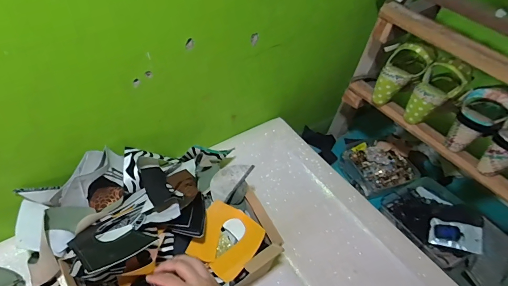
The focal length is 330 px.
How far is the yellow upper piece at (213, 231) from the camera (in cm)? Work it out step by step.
Edge pixels: (245, 213), (206, 265)
Actual span across the view ≈ 11.6 cm
Apparent span = sqrt((245 - 206)^2 + (265 - 213)^2) = 65 px
Distance from the camera = focal length * actual span / apparent span = 330 * 11.6 / 65 = 58.9 cm
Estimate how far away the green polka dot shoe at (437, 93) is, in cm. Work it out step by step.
Edge pixels: (403, 117), (471, 68)
Actual span across the view ≈ 17.8 cm
Apparent span = sqrt((471 - 403)^2 + (117 - 68)^2) = 84 px
Distance from the camera = focal length * actual span / apparent span = 330 * 17.8 / 84 = 69.9 cm
